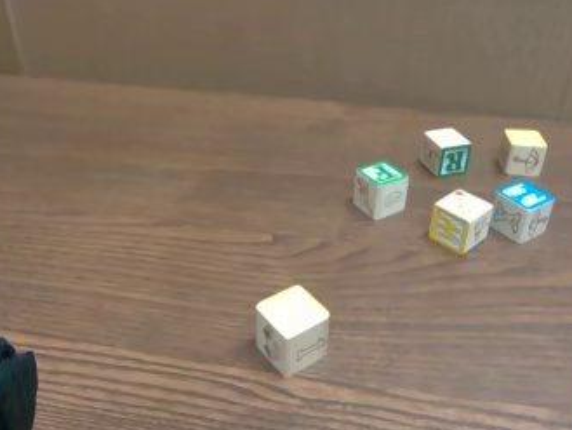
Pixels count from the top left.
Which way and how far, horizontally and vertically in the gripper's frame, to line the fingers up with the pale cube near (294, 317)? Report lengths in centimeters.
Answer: right 0.2 cm, down 12.6 cm
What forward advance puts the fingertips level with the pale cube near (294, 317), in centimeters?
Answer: 16.1 cm
